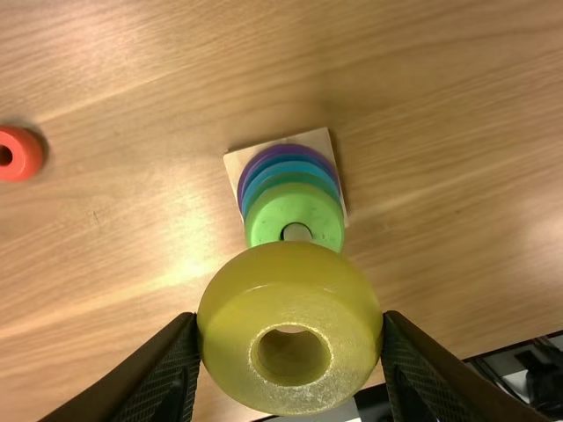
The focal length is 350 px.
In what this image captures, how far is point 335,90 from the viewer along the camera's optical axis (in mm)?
274

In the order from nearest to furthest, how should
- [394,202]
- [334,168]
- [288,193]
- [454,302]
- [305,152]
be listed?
[288,193] < [305,152] < [334,168] < [394,202] < [454,302]

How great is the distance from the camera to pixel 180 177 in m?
0.287

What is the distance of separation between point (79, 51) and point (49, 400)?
0.333 m

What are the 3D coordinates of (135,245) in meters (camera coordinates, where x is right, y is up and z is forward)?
(-0.132, -0.032, 0.302)

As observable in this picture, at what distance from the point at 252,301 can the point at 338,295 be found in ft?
0.065

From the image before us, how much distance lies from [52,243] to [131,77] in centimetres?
16.0

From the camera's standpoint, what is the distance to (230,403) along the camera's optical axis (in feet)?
1.150

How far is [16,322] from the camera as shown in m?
0.318

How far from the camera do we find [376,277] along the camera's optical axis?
320 mm

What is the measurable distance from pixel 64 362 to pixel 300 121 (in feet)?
1.052

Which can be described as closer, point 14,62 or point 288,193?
point 288,193

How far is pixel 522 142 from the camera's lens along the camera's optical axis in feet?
0.954

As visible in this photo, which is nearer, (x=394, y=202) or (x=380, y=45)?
(x=380, y=45)

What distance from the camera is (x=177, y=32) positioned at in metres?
0.257

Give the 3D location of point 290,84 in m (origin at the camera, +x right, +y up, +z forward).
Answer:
(0.005, 0.098, 0.271)

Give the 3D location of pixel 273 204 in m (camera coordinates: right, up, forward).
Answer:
(-0.006, 0.002, 0.172)

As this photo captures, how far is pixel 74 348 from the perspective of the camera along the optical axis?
0.327 m

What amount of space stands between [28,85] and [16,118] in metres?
0.028

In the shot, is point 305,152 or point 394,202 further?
point 394,202

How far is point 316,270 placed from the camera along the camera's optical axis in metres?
0.081

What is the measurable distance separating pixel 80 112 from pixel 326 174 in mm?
202

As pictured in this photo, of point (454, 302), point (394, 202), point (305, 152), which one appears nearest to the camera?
point (305, 152)
